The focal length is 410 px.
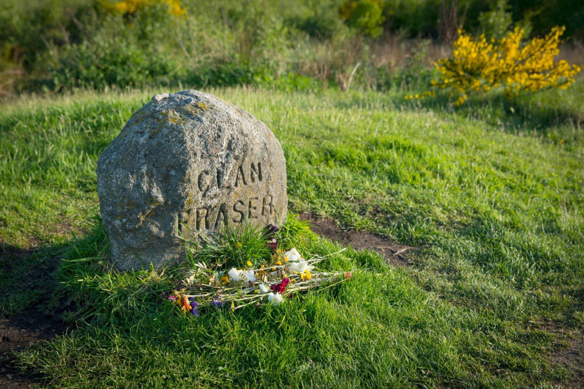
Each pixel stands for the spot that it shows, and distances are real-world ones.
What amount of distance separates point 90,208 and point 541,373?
472cm

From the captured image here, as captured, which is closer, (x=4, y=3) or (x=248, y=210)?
(x=248, y=210)

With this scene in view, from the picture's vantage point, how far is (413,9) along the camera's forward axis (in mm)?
17500

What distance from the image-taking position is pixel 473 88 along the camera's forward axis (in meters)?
8.30

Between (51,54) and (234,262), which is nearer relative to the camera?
(234,262)

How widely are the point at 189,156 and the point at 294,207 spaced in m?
1.89

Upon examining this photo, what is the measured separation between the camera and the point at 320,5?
20.9 meters

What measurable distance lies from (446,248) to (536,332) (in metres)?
1.24

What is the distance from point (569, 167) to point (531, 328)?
3.95 metres

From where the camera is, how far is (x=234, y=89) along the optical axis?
826 cm

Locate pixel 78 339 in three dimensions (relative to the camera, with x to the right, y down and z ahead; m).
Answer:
(-1.56, 1.06, 2.96)

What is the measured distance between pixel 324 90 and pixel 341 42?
108 inches

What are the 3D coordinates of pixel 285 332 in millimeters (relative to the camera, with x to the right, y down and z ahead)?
(-48, 1007, 2965)

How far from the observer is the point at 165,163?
3.12m

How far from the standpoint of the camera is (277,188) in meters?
3.74

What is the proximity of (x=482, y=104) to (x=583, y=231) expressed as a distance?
4425mm

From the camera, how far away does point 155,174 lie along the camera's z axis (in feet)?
10.2

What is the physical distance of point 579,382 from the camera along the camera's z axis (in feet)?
9.02

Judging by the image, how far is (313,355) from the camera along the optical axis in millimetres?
2832

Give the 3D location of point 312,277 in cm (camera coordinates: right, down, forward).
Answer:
(17, 70, 342)

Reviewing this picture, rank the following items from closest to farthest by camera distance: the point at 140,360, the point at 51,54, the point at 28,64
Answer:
the point at 140,360, the point at 51,54, the point at 28,64

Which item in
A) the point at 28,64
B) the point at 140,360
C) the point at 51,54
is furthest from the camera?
the point at 28,64

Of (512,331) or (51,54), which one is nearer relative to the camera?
(512,331)
